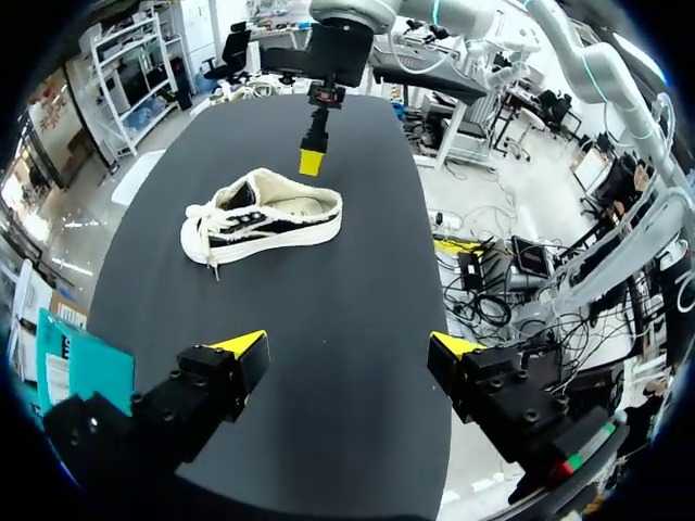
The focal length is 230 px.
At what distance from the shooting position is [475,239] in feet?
4.372

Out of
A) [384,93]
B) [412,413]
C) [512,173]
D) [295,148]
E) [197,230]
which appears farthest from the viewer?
[512,173]

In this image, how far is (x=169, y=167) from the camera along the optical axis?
427 millimetres

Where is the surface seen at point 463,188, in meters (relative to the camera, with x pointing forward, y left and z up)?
(1.558, -0.869, 0.517)

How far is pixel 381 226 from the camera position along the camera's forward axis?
368 mm

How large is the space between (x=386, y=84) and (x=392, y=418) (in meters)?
1.465

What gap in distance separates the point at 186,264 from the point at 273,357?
21.4cm

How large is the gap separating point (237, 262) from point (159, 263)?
0.170 metres

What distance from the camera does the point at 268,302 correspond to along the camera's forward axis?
0.297 m

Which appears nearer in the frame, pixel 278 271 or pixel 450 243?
pixel 278 271

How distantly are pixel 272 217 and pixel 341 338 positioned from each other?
174 millimetres

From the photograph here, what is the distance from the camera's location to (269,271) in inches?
12.52

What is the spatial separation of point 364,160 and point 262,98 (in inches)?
19.48

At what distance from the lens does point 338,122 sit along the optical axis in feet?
1.704

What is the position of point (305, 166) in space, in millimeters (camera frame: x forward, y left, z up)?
(229, 47, 95)

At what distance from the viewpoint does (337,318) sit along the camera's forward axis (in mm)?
294

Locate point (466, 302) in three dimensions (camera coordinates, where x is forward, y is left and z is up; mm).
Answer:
(1011, -573, -229)

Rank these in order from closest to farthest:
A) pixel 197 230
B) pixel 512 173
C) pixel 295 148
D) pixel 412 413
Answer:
1. pixel 412 413
2. pixel 197 230
3. pixel 295 148
4. pixel 512 173

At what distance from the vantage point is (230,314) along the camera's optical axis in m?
0.283

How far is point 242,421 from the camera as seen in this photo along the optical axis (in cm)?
21.5

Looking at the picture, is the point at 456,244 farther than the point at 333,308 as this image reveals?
Yes

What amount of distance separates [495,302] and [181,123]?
358.4cm

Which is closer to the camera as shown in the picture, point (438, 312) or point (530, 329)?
point (438, 312)
